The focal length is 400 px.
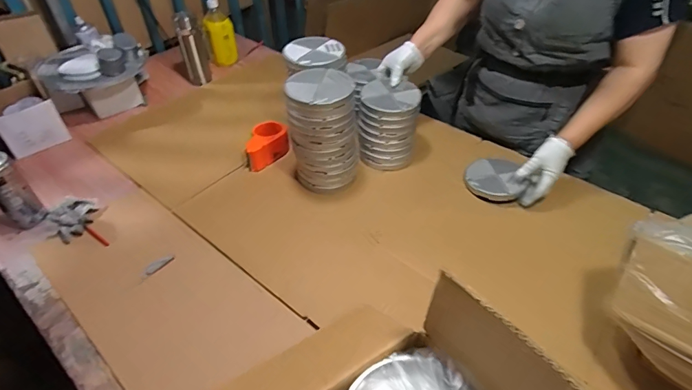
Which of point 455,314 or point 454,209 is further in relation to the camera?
point 454,209

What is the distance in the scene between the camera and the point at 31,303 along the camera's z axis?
26.82 inches

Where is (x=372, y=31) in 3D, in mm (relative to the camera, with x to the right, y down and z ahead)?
(135, -833, 2020)

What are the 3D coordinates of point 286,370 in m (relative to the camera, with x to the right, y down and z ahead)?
(-0.068, 0.200, 0.452)

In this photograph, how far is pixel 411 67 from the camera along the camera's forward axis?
92.0 centimetres

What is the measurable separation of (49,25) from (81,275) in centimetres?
83.0

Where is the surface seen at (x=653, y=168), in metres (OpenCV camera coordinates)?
(1.352, -0.117, 1.743)

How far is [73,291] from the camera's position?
0.703 meters

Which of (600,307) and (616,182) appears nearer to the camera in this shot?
(600,307)

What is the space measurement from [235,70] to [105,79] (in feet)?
1.338

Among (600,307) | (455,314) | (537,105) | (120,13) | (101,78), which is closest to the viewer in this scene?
(455,314)

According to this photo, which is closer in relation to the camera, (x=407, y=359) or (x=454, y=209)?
(x=407, y=359)

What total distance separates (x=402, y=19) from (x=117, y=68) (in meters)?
1.523

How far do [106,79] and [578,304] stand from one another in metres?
1.166

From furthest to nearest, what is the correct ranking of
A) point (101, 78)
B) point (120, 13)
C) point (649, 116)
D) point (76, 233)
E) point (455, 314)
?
point (649, 116), point (120, 13), point (101, 78), point (76, 233), point (455, 314)

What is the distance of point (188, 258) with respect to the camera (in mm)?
741

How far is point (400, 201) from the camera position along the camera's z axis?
0.834 m

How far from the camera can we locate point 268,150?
0.929 meters

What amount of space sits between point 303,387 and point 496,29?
809 millimetres

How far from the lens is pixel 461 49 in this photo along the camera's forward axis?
216.9 centimetres

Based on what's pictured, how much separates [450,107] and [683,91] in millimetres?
1225

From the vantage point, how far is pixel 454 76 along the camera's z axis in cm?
129.8

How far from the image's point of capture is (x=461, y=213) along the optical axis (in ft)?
2.661
